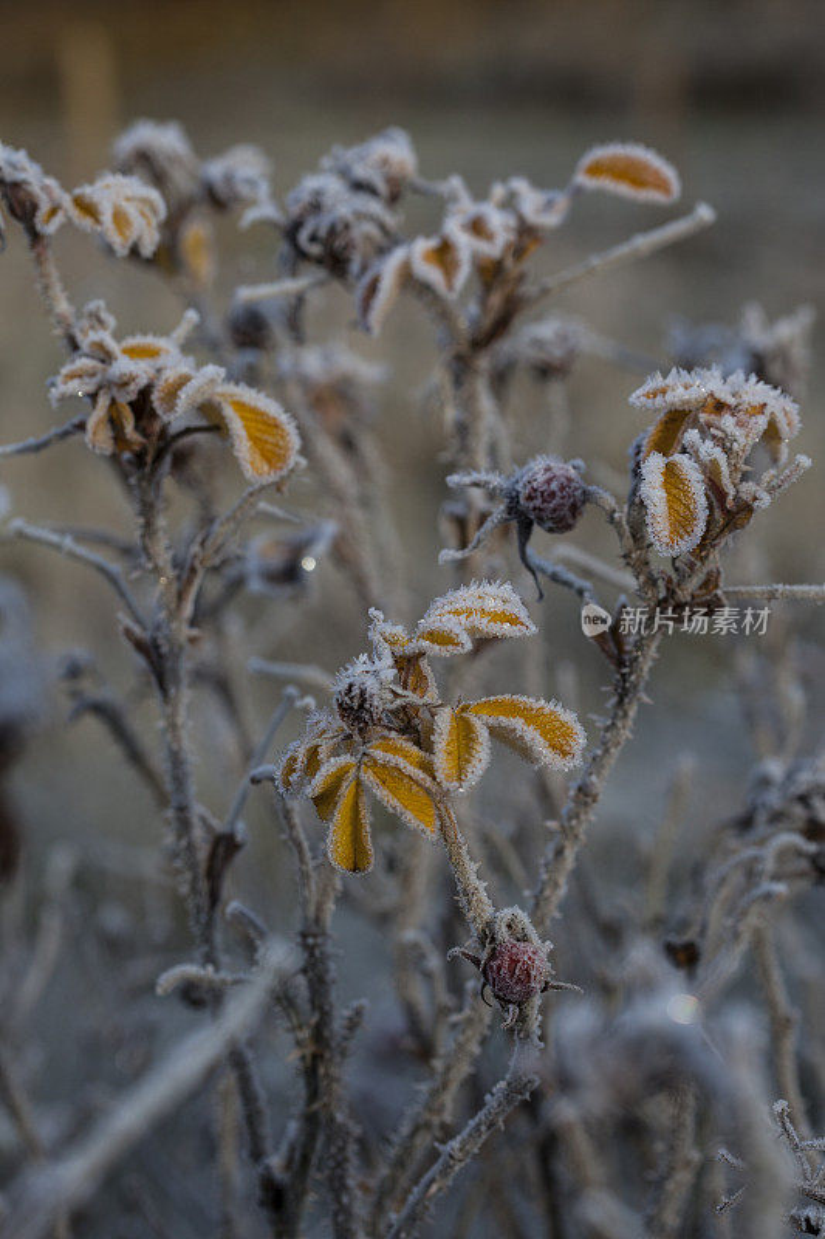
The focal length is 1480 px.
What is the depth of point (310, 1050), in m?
0.379
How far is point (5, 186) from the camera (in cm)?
38.2
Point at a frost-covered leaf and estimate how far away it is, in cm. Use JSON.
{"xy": [243, 422], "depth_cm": 37.2}
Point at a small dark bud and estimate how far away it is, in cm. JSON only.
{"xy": [550, 494], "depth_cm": 33.6}
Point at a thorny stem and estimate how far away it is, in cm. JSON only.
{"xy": [593, 781], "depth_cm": 34.4}
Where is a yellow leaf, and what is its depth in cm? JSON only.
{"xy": [533, 728], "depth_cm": 32.5}
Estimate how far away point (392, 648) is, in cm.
32.3
